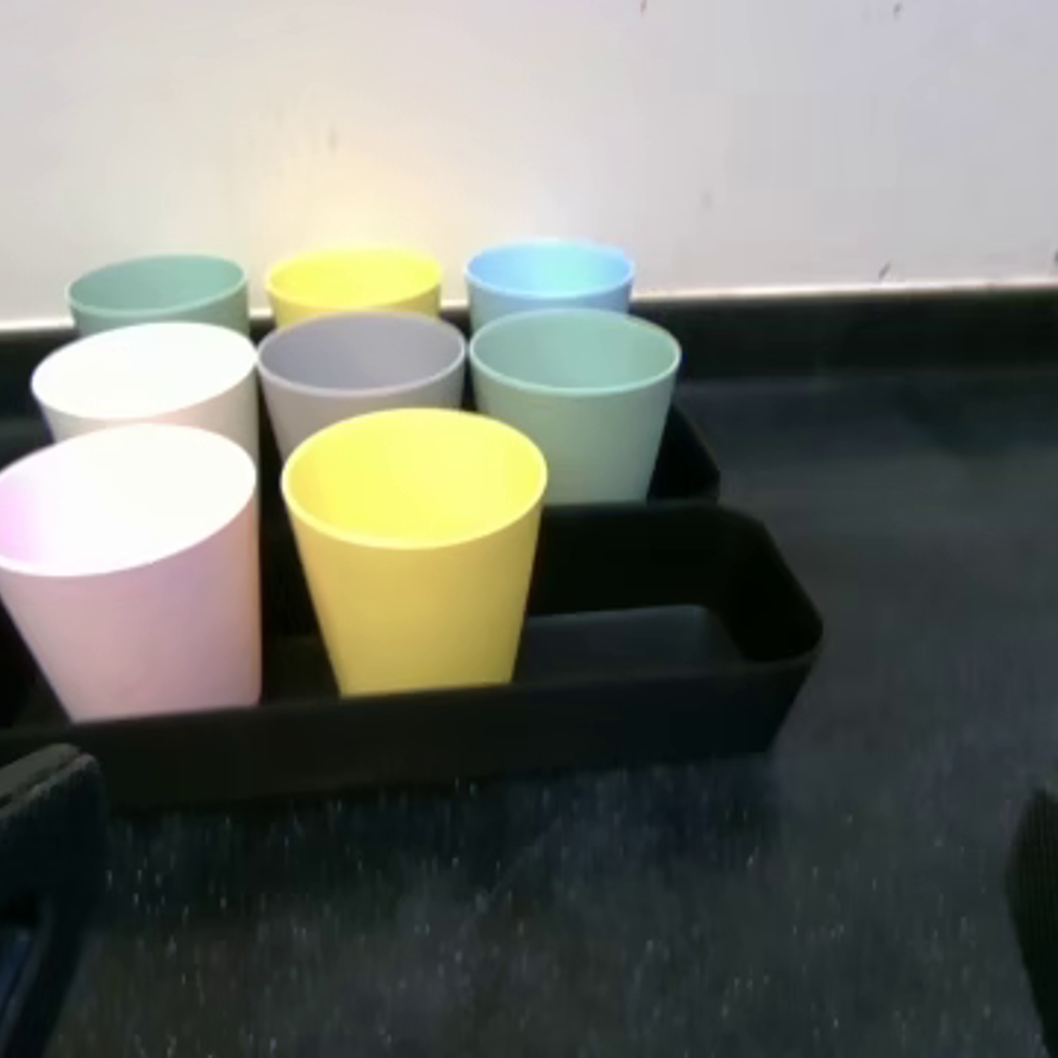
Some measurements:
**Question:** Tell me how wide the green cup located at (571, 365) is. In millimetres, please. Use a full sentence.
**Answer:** For the green cup located at (571, 365), the width is 66 millimetres.

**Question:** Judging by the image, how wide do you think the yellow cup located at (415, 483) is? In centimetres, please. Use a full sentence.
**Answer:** The yellow cup located at (415, 483) has a width of 6.3 centimetres.

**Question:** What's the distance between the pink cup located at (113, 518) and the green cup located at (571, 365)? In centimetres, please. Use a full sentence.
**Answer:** The distance separating the pink cup located at (113, 518) and the green cup located at (571, 365) is roughly 17.9 centimetres.

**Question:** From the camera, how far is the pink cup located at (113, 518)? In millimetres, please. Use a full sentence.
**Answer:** In camera coordinates, the pink cup located at (113, 518) has a depth of 290 millimetres.

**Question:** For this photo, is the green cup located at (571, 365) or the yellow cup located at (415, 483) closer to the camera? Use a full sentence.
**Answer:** Depth-wise, of the green cup located at (571, 365) and the yellow cup located at (415, 483), the nearer is the yellow cup.

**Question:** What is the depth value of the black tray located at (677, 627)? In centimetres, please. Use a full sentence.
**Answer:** The camera sees the black tray located at (677, 627) at a depth of 34.8 centimetres.

